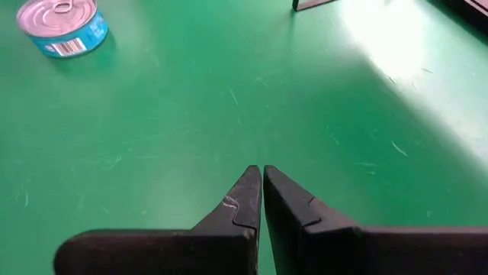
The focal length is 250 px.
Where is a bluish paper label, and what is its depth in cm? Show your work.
Location: (70, 46)
Edges: (41, 50), (106, 26)
Span in pixels = √((106 - 41)² + (50 - 26)²) = 69 px
True span ≈ 7.7 cm
Depth = focal length · true span / span in pixels = 250 · 7.7 / 69 = 27.9 cm
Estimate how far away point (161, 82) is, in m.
0.276
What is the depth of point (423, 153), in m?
0.239
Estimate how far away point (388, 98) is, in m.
0.271
